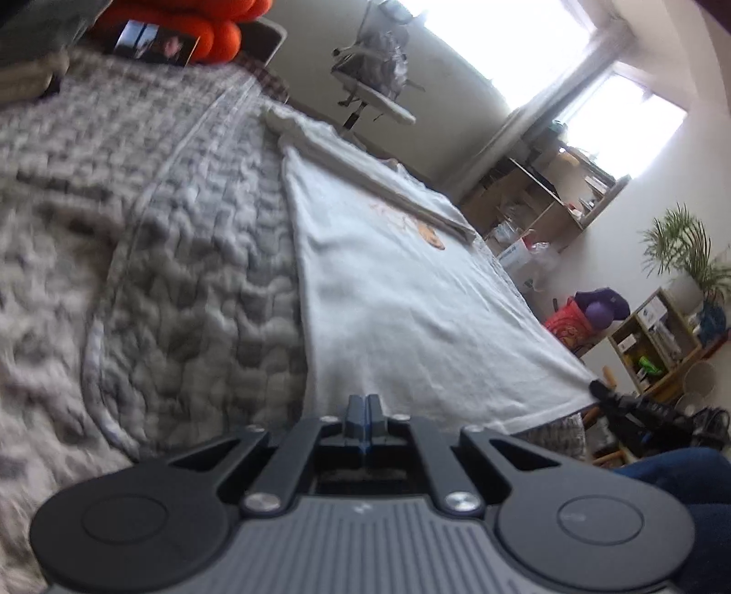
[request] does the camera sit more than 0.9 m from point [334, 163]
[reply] no
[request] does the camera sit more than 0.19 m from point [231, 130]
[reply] yes
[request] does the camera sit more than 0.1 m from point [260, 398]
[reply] yes
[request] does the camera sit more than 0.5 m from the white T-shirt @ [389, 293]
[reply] no
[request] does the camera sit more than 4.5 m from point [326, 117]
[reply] no
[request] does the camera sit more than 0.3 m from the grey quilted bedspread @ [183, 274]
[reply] no
